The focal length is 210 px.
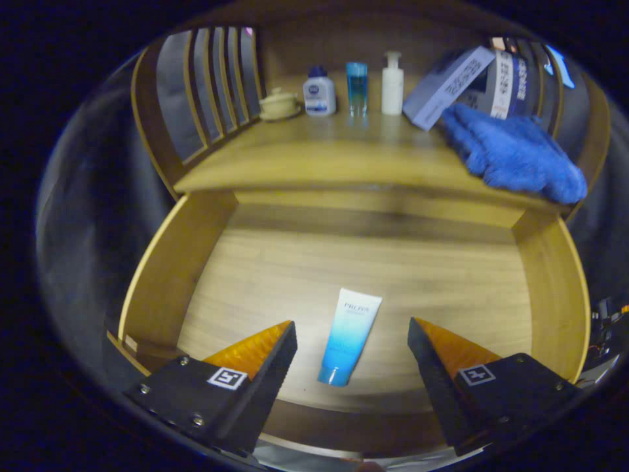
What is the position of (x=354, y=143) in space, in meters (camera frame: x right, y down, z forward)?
(0.048, -0.144, 0.263)

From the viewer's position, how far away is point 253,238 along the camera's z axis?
33.5 centimetres

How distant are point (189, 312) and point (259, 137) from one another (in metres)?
0.340

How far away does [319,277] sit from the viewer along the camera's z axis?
272 mm

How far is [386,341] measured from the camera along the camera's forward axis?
0.667 ft

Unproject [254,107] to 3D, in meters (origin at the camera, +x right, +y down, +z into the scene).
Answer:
(-0.155, -0.338, 0.397)

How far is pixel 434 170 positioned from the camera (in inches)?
7.88

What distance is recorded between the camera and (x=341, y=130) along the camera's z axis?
1.015 feet

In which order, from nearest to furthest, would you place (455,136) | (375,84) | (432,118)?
(455,136) → (432,118) → (375,84)

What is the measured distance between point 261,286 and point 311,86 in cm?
40.8

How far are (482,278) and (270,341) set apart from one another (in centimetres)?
28.2

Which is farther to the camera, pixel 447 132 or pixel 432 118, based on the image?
pixel 432 118

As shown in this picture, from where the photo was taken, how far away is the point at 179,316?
24.6 centimetres

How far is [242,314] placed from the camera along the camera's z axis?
9.86 inches

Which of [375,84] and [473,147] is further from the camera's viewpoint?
[375,84]

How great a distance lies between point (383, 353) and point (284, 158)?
287mm

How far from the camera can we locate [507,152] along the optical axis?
0.431 feet

